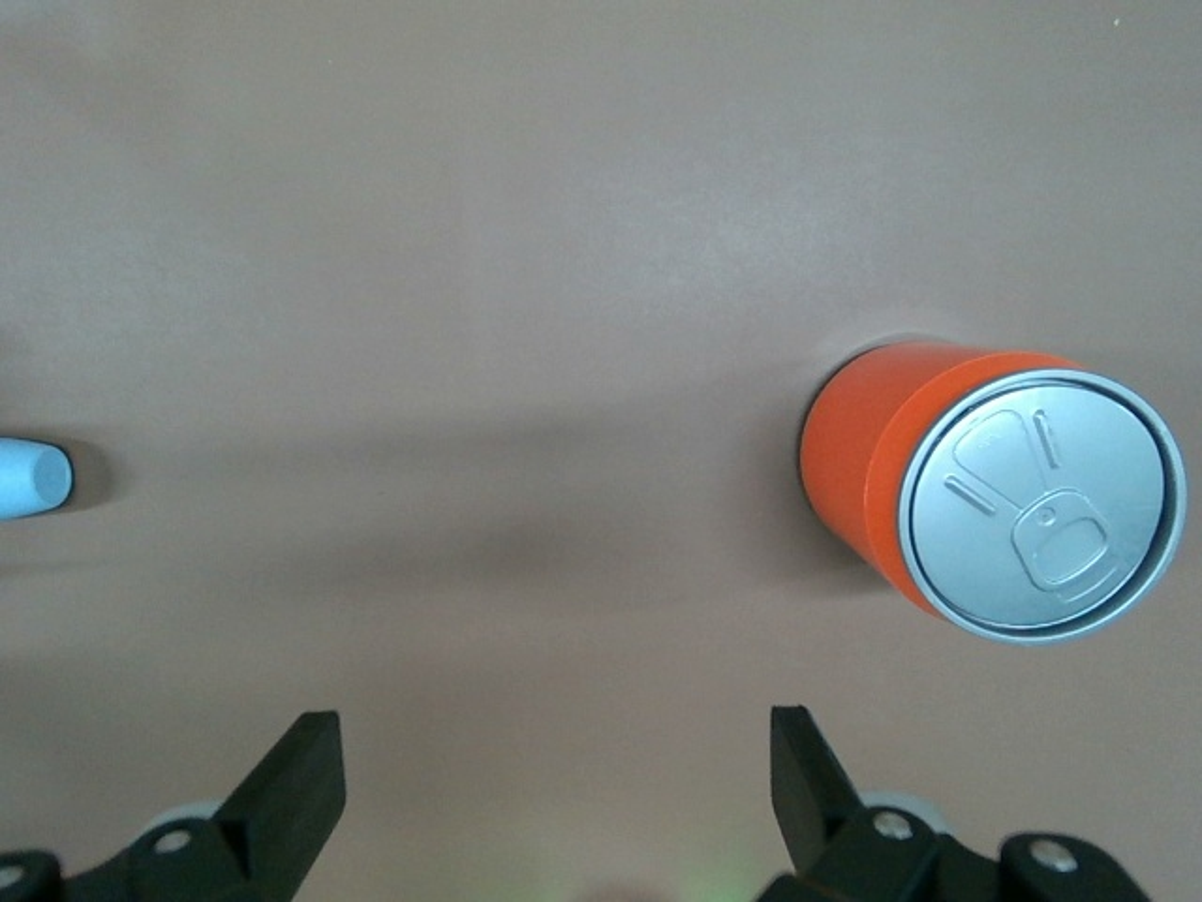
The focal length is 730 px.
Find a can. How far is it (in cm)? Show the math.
Location: (1007, 483)
Edge pixels: (929, 612), (1051, 356)
Size in the image = √((1051 - 929)² + (612 - 356)²) = 284 px
Actual size ≈ 16.5 cm
Distance from the camera = focal length × actual size / size in the image = 730 × 16.5 / 284 = 42.4 cm
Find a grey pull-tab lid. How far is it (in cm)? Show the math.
Location: (1041, 517)
Edge pixels: (1042, 371), (1042, 641)
Size in the image = 641 - 371 = 270 px
Actual size ≈ 16.4 cm
Distance from the camera = focal length × actual size / size in the image = 730 × 16.4 / 270 = 44.3 cm
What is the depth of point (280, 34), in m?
0.559
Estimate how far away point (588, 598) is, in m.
0.645
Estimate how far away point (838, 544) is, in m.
0.632
